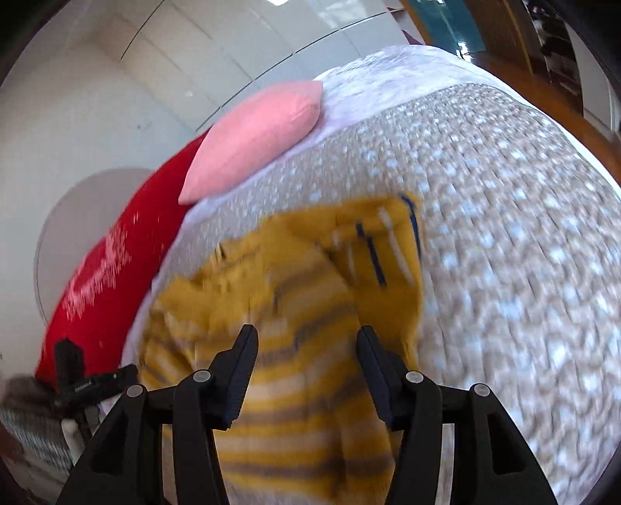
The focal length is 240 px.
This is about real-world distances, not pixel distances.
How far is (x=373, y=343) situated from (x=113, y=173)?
1.92 meters

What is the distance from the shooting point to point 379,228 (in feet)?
0.58

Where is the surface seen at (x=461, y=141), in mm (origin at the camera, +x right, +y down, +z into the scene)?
(167, -136, 194)

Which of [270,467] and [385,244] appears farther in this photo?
[385,244]

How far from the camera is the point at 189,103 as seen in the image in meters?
1.58

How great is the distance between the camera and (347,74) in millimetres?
651

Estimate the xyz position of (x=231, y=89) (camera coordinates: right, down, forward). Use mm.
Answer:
(-631, -1462, 1506)

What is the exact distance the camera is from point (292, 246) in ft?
0.61

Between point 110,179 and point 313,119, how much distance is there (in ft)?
5.34

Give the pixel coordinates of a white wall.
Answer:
(97,97)

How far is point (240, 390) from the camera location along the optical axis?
3.03 inches

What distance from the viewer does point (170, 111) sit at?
5.329 feet

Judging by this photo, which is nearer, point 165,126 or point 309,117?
point 309,117

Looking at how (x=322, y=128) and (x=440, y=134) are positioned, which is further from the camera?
(x=322, y=128)

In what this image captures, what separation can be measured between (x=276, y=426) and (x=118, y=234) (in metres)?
0.69

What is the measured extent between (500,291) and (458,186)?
0.345 feet

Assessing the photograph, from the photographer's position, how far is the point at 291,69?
53.82 inches

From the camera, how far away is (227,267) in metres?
0.26
